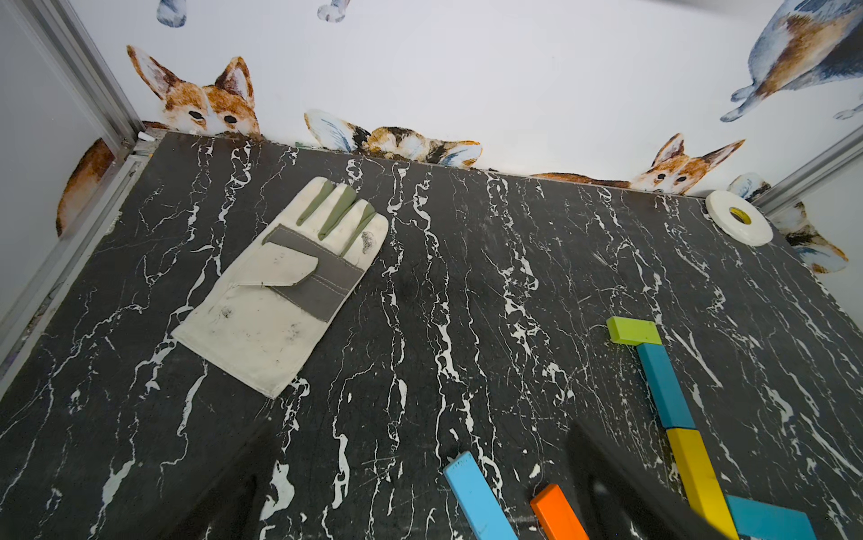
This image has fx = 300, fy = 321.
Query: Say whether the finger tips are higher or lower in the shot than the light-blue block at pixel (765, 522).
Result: Higher.
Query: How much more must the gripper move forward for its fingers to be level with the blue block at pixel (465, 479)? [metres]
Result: Around 0.097 metres.
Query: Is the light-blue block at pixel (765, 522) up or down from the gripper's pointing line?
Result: Down.
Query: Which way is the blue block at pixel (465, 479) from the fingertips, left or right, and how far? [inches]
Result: Right by 1.5 inches.
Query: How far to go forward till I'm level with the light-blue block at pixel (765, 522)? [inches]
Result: Around 3.8 inches.
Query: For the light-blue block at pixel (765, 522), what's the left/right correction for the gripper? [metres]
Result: Right by 0.342 metres.
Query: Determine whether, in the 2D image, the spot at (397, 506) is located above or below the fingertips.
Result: Below.
